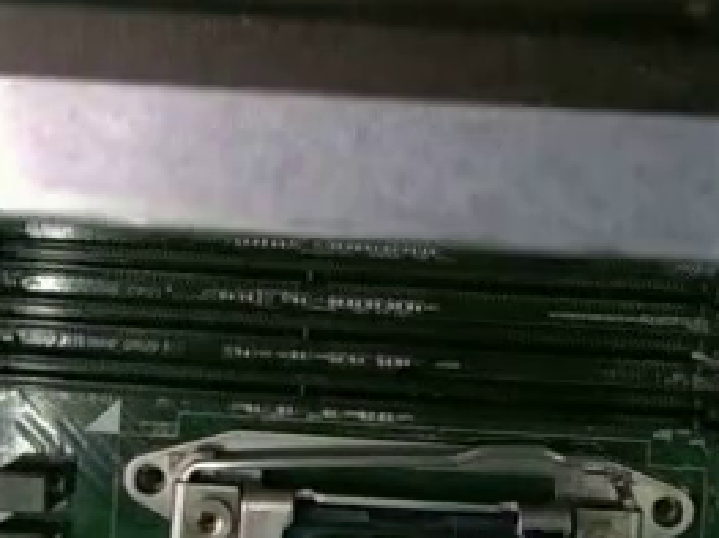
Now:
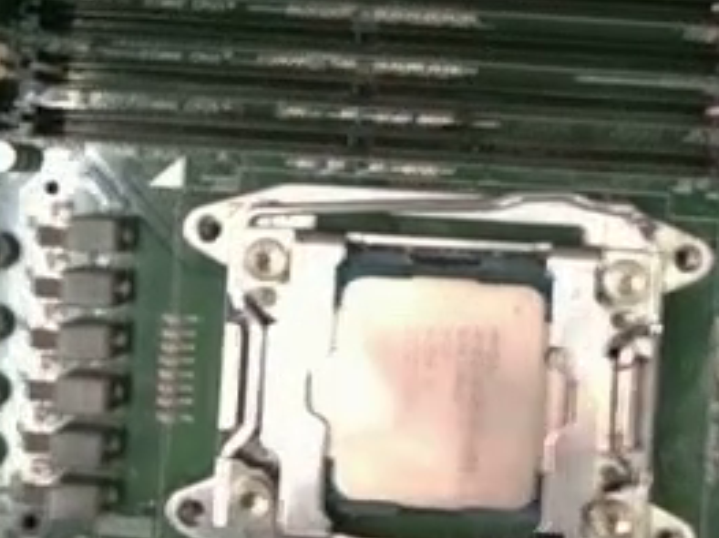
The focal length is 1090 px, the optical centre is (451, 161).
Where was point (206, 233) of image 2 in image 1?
[145, 484]
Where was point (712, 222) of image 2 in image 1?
[694, 470]
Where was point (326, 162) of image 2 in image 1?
[275, 407]
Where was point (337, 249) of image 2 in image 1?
[286, 508]
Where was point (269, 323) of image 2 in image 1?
out of view
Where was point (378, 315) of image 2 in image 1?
out of view
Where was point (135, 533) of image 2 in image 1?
out of view
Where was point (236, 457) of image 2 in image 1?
out of view
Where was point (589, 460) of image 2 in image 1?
out of view
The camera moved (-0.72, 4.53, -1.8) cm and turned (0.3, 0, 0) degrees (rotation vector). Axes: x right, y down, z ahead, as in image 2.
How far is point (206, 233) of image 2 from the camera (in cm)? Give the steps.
Match in image 1: (145, 484)
Lens distortion: small
Corrected for the turn = (145, 484) rotated by (-0.3, 0, 0) degrees = (145, 490)
Disparity in y = 490 - 233 = 257 px
Pixels from centre = 490 - 161 = 329 px
Depth = (focal length × move down - pixels from centre × move ahead) / disparity = (1090 × 4.53 - 329 × (-1.8)) / 257 = (4937.7 - (-592.2)) / 257 = 5529.9 / 257 = 21.5 cm
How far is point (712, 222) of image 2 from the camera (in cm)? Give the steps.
Match in image 1: (694, 470)
Lens distortion: small
Corrected for the turn = (694, 470) rotated by (-0.3, 0, 0) degrees = (694, 476)
Disparity in y = 476 - 222 = 254 px
Pixels from centre = 476 - 161 = 315 px
Depth = (focal length × move down - pixels from centre × move ahead) / disparity = (1090 × 4.53 - 315 × (-1.8)) / 254 = (4937.7 - (-567)) / 254 = 5504.7 / 254 = 21.7 cm
